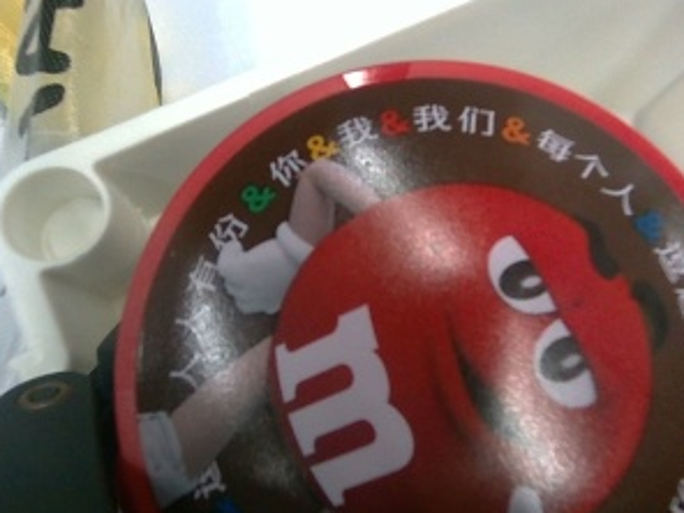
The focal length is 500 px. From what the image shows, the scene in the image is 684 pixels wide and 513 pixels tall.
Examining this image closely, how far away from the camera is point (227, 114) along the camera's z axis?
0.087m

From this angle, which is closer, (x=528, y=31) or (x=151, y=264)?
(x=151, y=264)

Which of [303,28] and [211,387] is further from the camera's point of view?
[303,28]

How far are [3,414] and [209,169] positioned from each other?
1.55 inches

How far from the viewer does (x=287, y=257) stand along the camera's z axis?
0.068m

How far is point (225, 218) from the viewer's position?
6.7cm

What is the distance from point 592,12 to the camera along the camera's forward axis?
120mm

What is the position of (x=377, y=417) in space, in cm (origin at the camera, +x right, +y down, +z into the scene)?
(0.5, 2.1, 6.5)

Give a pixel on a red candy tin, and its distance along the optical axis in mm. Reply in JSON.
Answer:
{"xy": [442, 315], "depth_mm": 67}

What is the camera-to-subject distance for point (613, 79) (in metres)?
0.163

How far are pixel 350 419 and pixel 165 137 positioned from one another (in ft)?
0.181

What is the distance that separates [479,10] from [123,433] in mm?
95

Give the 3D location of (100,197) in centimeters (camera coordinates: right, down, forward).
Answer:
(-3.9, -1.0, 8.1)

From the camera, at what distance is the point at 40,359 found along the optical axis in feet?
0.228

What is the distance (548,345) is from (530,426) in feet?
0.035

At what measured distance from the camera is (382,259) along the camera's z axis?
0.069m

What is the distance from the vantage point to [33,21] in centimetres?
12.5
